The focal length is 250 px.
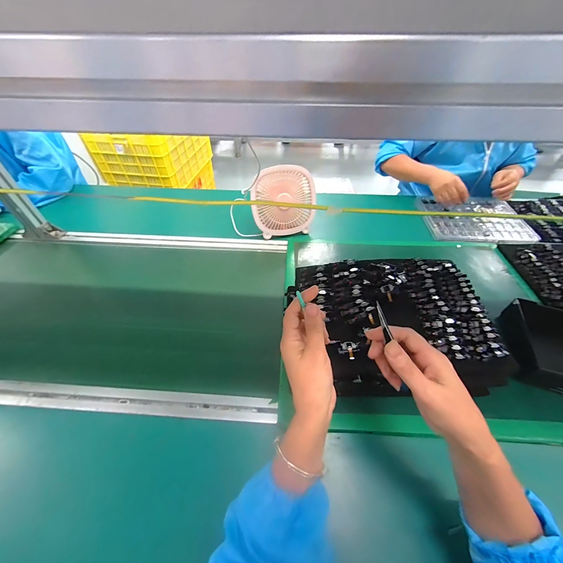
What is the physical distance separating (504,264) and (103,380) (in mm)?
942

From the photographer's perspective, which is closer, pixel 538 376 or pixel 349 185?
pixel 538 376

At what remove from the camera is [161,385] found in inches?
19.20

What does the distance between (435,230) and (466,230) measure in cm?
8.4

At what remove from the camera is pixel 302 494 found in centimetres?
26.6

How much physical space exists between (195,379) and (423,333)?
1.389 ft

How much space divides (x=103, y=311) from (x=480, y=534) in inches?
29.30

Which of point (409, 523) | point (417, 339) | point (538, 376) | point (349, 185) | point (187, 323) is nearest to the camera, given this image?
point (417, 339)

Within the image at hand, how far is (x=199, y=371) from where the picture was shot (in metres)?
0.51

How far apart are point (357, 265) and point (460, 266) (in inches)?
12.89

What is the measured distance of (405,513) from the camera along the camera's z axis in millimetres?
360

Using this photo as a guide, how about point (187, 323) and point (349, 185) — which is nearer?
point (187, 323)

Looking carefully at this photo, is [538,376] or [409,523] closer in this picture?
[409,523]

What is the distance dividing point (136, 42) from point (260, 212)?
63.1cm

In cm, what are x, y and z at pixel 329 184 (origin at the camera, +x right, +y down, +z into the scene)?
(23.2, -46.6, 121.0)

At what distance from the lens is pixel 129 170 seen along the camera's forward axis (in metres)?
1.43

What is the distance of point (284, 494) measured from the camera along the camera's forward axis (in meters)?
0.26

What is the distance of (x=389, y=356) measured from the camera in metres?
0.26

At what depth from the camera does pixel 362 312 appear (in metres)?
0.45

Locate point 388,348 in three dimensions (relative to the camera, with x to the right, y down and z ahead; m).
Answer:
(0.113, 0.070, 0.265)

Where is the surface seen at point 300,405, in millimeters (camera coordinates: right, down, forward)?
(19, 129, 262)

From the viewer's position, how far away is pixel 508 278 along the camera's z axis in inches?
23.90

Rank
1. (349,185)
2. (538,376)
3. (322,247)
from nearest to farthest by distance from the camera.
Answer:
(538,376) → (322,247) → (349,185)
